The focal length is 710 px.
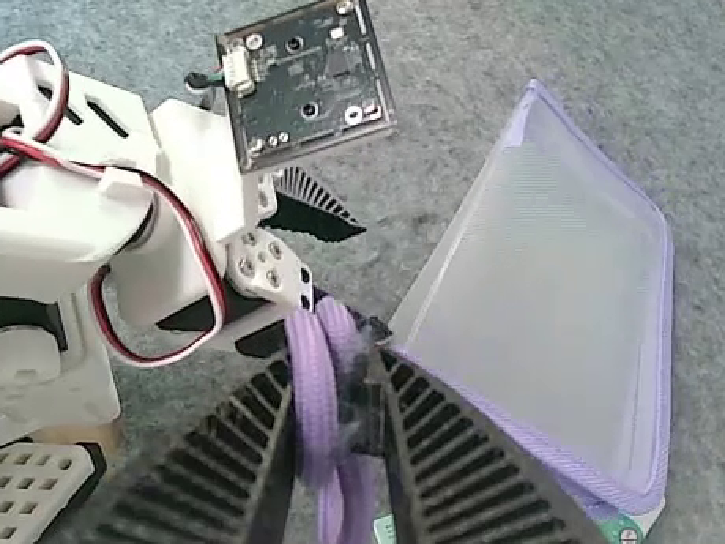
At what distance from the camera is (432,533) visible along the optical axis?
3.43 inches

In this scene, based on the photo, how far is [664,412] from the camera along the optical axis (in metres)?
0.362

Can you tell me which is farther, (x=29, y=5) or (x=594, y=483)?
(x=29, y=5)

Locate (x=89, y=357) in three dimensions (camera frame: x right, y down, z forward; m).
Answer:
(-0.090, 0.028, 0.243)

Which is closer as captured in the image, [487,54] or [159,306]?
[159,306]

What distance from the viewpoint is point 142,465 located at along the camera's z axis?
9.5 centimetres

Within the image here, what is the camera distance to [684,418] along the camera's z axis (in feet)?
1.199

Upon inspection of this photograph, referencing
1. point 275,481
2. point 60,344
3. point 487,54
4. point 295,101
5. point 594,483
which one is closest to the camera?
point 275,481

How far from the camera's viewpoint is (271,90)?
0.562 ft

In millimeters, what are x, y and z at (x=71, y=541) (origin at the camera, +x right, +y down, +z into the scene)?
(-32, 30, 83)

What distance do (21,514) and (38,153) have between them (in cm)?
16.3

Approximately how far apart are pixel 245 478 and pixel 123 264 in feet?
0.468

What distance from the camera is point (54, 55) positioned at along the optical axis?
0.200 metres

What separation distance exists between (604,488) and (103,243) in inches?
9.99

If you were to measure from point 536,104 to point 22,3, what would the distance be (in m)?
0.318

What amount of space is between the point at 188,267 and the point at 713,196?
0.357 metres

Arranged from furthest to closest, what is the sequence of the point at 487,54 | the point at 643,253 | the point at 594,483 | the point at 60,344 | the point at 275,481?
1. the point at 487,54
2. the point at 643,253
3. the point at 594,483
4. the point at 60,344
5. the point at 275,481

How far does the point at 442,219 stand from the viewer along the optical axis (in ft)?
1.316

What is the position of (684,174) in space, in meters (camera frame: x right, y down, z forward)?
(0.206, -0.062, 0.443)

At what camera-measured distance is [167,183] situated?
0.216 metres

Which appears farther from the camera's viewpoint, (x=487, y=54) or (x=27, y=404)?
(x=487, y=54)

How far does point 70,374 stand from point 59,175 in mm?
79

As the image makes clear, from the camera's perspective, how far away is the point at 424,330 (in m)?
0.364
